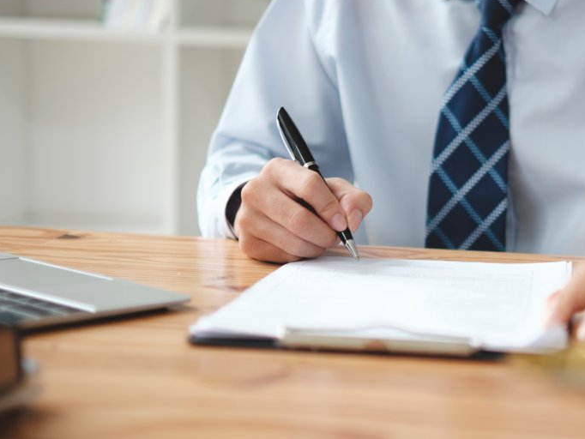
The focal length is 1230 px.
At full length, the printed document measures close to 26 centimeters.
